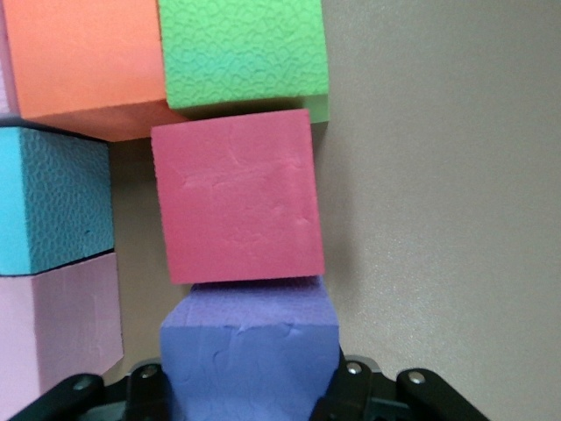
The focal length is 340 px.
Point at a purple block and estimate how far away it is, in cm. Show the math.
Location: (250, 348)
Endpoints: (162, 358), (338, 346)
Span in pixels = √((338 - 162)² + (358 - 346)²) = 176 px
Physical span ≈ 5.8 cm
Depth = focal length × physical span / span in pixels = 340 × 5.8 / 176 = 11.2 cm
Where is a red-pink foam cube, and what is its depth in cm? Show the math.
Location: (237, 180)
Endpoints: (229, 116), (245, 278)
Span in pixels = √((245 - 229)² + (278 - 116)²) = 163 px
Physical span ≈ 5.8 cm
Depth = focal length × physical span / span in pixels = 340 × 5.8 / 163 = 12.1 cm
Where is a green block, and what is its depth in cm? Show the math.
Location: (240, 56)
Endpoints: (164, 61), (326, 61)
Span in pixels = 326 - 164 = 162 px
Physical span ≈ 5.7 cm
Depth = focal length × physical span / span in pixels = 340 × 5.7 / 162 = 12.0 cm
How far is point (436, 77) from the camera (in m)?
0.170
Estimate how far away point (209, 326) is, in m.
0.109
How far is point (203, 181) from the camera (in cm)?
12.1
